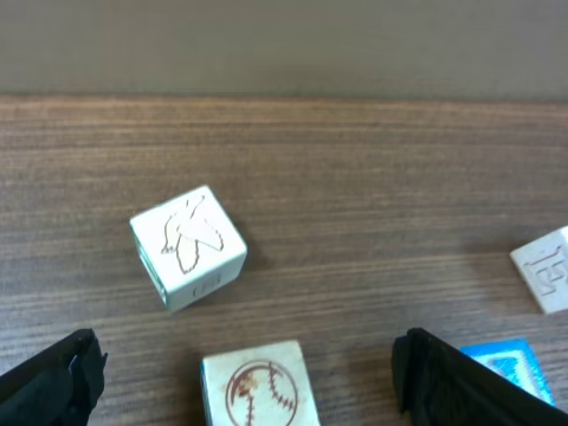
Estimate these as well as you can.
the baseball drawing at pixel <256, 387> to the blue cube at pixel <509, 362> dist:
0.09 m
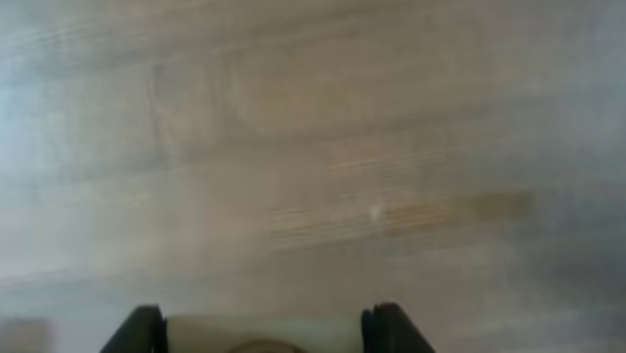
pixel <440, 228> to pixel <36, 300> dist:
0.21 m
